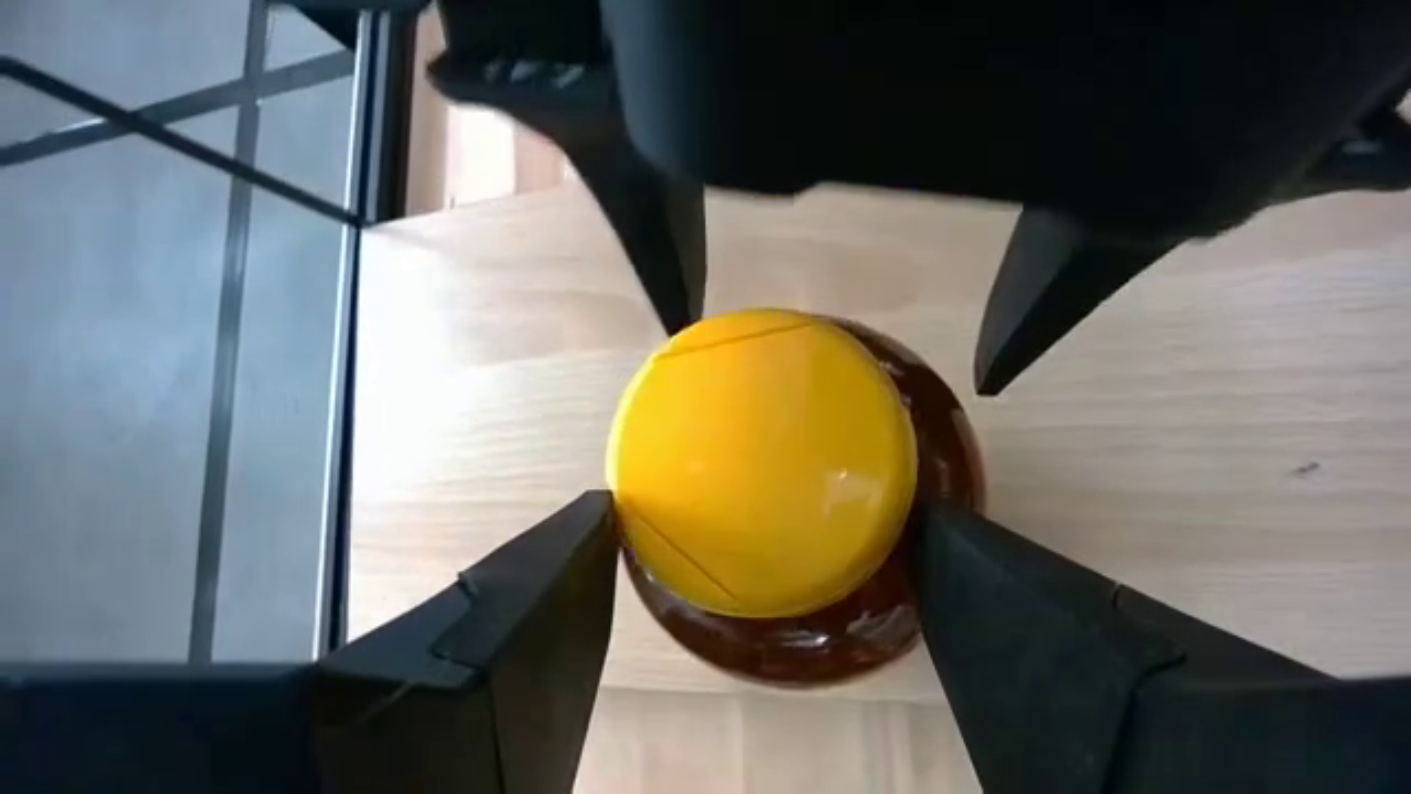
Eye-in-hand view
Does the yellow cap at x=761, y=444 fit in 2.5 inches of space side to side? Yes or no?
yes
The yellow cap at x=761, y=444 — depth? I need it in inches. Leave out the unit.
3.8
